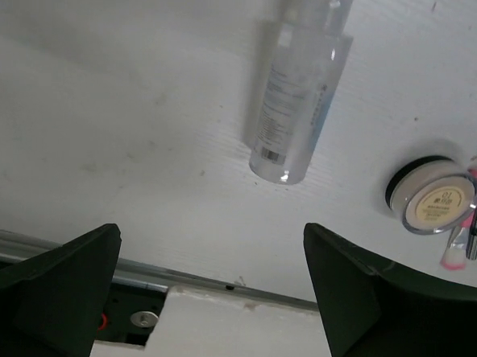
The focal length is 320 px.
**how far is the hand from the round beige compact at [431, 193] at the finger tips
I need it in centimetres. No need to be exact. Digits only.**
19

